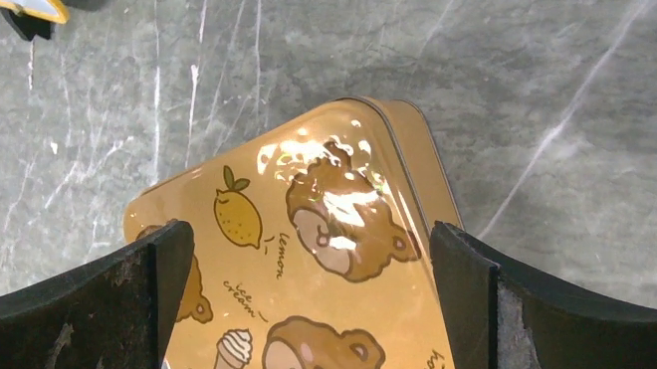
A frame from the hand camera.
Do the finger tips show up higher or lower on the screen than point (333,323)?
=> higher
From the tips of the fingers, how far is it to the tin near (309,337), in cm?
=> ~8.6 cm
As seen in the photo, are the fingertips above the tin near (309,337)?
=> yes
